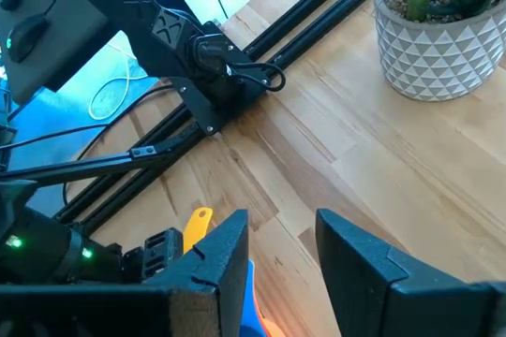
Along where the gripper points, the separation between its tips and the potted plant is 20.0 centimetres.
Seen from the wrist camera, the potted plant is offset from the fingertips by 15.7 centimetres right.
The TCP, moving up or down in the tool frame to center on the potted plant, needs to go 7.2 centimetres up.
